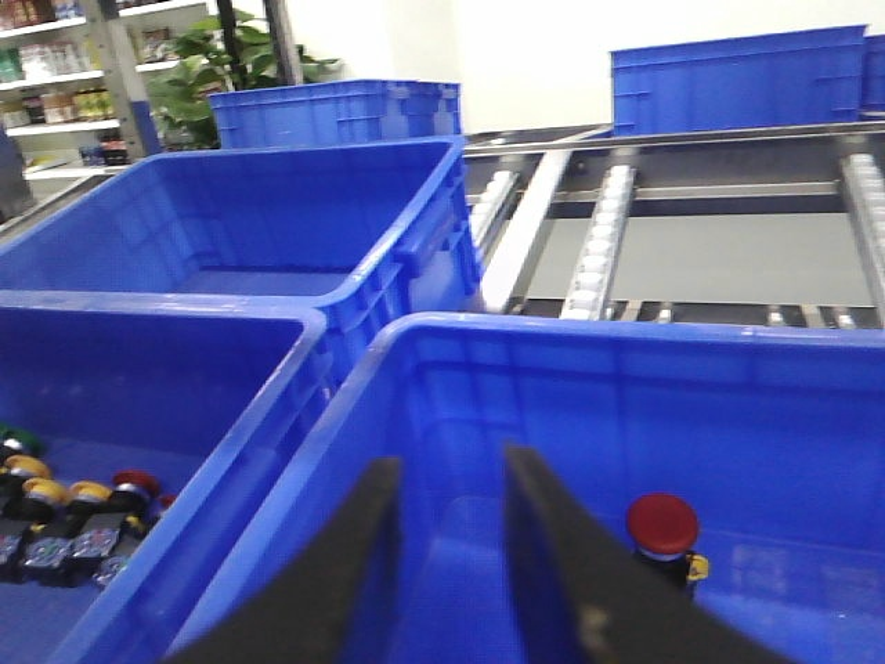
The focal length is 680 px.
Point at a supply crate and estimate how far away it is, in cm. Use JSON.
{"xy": [346, 111], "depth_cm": 148.9}
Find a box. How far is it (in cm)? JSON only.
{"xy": [791, 76], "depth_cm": 114.0}
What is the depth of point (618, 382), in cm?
39.4
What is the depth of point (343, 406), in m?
0.369
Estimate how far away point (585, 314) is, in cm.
67.9
